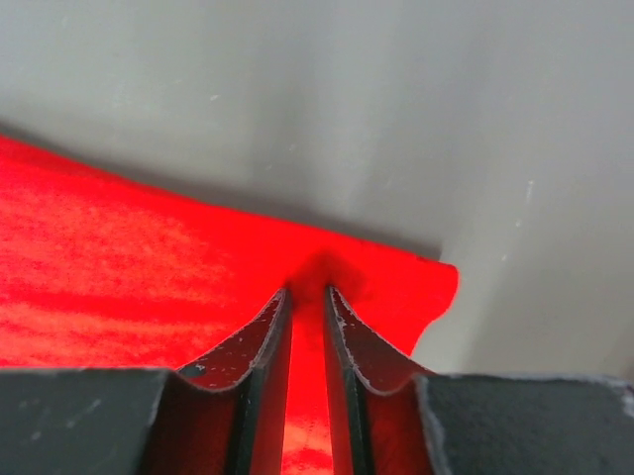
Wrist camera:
**Which one is more in the foreground, the point at (544, 84) or the point at (556, 225)?
(1) the point at (556, 225)
(2) the point at (544, 84)**
(2) the point at (544, 84)

**I want to know how far the point at (66, 131) is from the camera.
(1) 6cm
(2) 3cm
(3) 1cm
(4) 12cm**
(4) 12cm

**How far back from the lens is the point at (187, 41)?
(1) 17cm
(2) 12cm
(3) 8cm
(4) 26cm**
(2) 12cm

